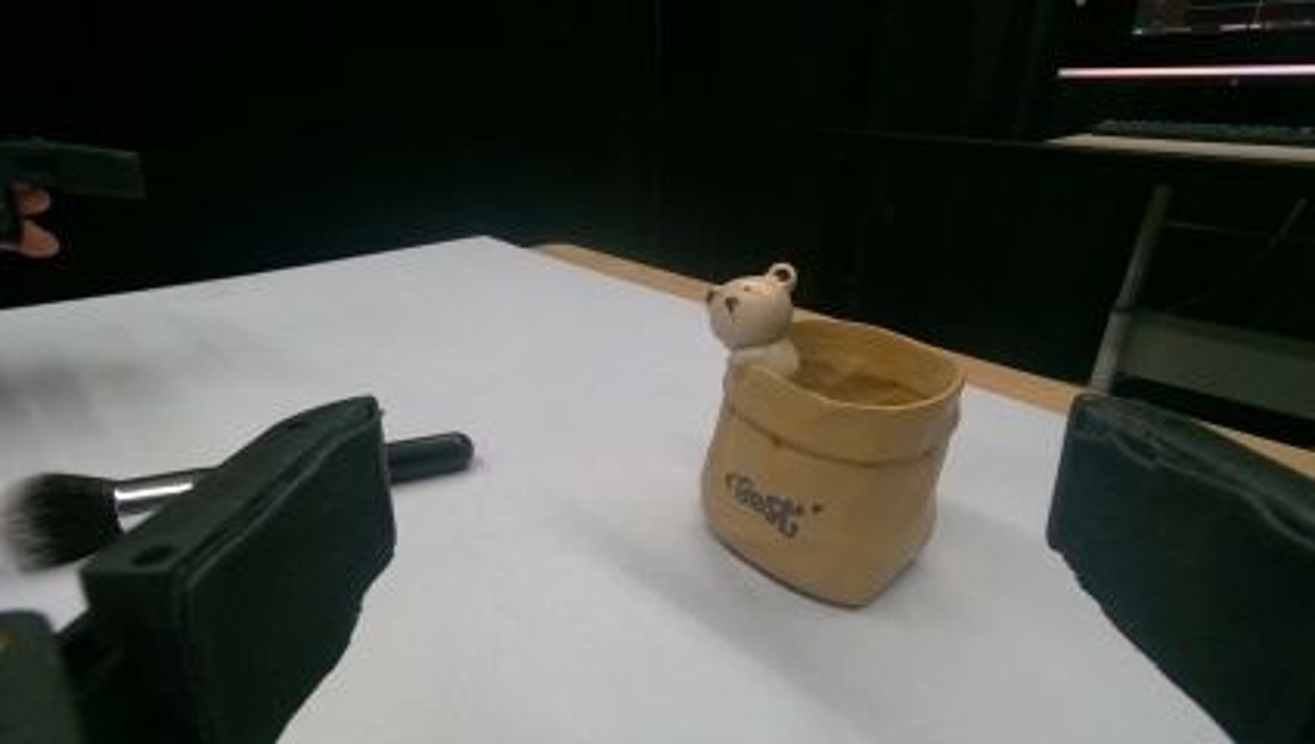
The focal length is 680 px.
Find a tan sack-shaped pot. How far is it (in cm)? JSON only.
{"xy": [829, 444], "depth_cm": 20.4}
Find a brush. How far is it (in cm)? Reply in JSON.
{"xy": [66, 509], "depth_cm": 23.9}
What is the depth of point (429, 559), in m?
0.248
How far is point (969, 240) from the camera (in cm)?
180.5
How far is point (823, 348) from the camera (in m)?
0.260
